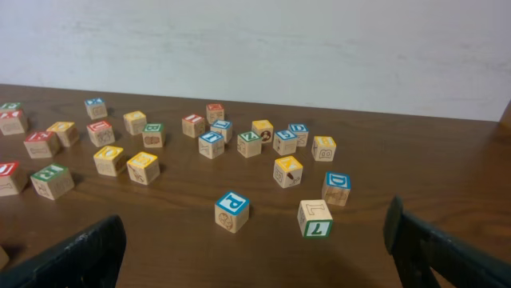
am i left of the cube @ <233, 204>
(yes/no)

no

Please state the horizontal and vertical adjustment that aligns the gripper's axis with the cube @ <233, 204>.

left 0.9 inches / down 4.5 inches

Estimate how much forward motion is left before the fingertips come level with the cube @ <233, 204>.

roughly 6.5 inches

